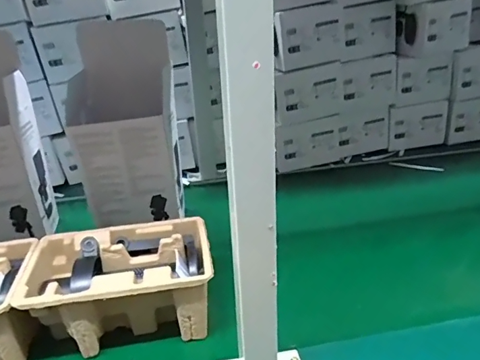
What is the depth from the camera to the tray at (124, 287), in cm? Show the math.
Edges: (11, 302), (213, 276)
True size across the line of sight ≈ 27.6 cm
Apparent size = √((213 − 11)² + (302 − 276)²) = 204 px
Focal length ≈ 420 px
Distance = focal length × true size ÷ apparent size = 420 × 27.6 ÷ 204 = 56.8 cm
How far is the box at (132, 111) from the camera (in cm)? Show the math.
Edges: (108, 20), (127, 224)
True size across the line of sight ≈ 35.6 cm
Apparent size = √((127 − 108)² + (224 − 20)²) = 205 px
Distance = focal length × true size ÷ apparent size = 420 × 35.6 ÷ 205 = 72.9 cm
